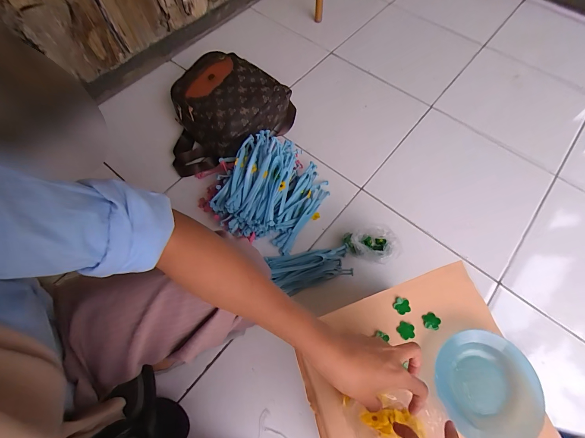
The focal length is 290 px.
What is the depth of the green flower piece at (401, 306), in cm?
42.4
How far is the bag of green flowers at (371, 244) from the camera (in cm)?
68.4
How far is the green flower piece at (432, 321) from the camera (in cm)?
41.8
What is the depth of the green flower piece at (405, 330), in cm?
41.2
